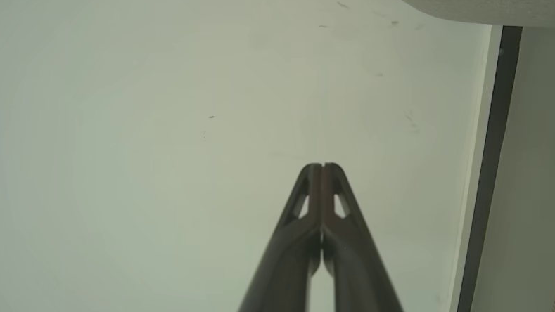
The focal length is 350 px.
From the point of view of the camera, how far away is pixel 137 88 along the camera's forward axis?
2.079 ft

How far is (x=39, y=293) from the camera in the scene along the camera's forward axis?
32.39 inches

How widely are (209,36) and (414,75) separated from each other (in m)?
0.356

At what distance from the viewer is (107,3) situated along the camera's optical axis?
1.900ft

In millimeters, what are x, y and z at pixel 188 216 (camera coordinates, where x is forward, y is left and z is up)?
(739, 178, -124)

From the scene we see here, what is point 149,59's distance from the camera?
24.13 inches

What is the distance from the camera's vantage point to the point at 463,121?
24.58 inches

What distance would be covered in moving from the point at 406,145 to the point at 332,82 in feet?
0.634

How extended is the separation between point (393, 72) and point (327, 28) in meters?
0.139

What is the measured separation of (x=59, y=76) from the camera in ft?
2.058

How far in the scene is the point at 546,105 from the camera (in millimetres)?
525

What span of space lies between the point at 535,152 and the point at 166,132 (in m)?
0.672

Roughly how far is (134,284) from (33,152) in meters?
0.341

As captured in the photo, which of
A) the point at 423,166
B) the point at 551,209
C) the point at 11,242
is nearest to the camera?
the point at 551,209

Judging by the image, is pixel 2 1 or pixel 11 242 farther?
pixel 11 242

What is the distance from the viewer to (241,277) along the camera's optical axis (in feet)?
2.598

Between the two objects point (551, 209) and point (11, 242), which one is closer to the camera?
point (551, 209)

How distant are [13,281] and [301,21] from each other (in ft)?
2.646

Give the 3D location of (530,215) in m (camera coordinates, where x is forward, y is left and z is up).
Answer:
(0.586, -0.479, -0.113)

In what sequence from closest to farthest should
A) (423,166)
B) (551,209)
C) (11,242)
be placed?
(551,209)
(423,166)
(11,242)

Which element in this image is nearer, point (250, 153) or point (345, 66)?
point (345, 66)

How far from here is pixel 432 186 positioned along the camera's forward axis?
687 mm

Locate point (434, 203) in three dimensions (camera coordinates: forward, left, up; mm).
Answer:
(703, -337, -102)
